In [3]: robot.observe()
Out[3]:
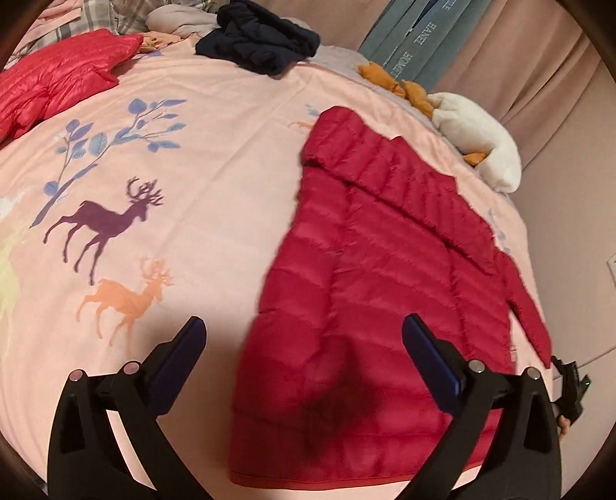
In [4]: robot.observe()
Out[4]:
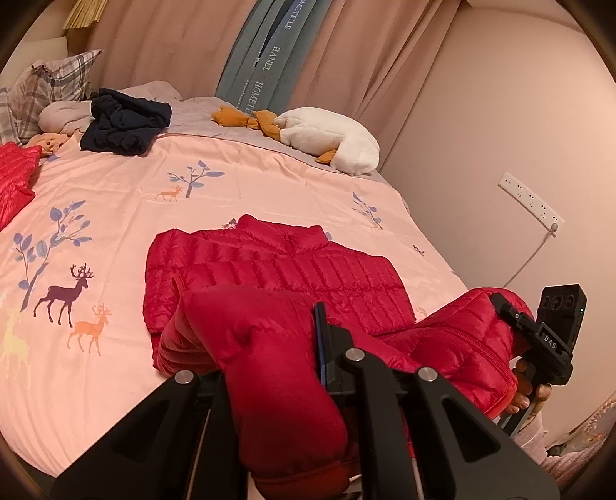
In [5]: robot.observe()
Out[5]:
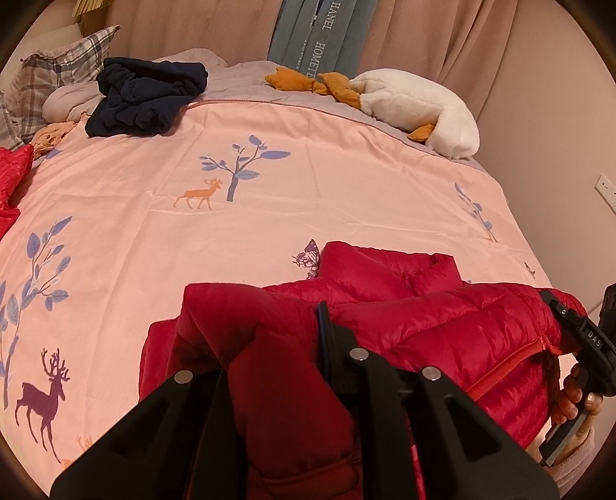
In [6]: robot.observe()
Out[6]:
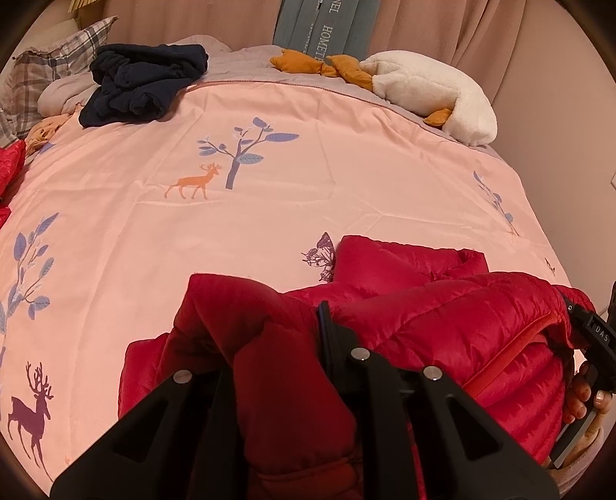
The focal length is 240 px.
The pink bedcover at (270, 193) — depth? It's 11 in away.
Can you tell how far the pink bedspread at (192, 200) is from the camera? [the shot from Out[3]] 8 in.
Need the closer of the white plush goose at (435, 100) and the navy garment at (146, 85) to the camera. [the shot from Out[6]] The navy garment, by the look of it.
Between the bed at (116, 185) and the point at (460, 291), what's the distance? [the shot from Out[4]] They're about 41 in apart.
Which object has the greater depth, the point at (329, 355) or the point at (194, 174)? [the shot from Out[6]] Farther: the point at (194, 174)
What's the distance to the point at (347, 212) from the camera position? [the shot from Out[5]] Maybe 14 in.
